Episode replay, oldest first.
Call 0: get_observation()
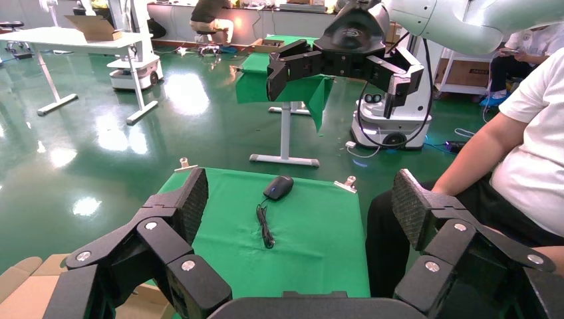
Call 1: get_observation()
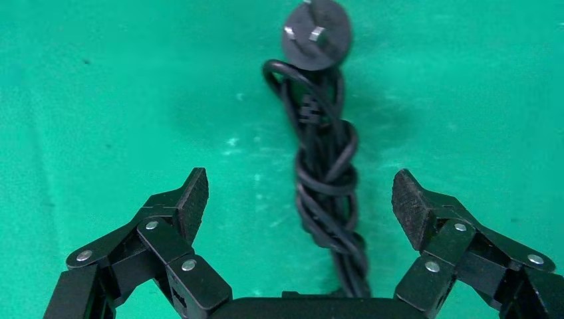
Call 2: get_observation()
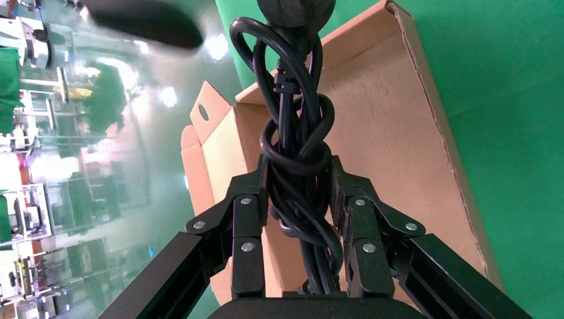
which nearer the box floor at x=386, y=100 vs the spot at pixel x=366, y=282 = The spot at pixel x=366, y=282.
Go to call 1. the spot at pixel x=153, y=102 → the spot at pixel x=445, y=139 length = 0.2 m.
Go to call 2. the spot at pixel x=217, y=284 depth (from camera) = 0.4 m.
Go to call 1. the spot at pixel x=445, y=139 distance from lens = 0.2 m.
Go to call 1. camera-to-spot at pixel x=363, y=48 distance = 0.2 m.
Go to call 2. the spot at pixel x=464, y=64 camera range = 0.2 m.
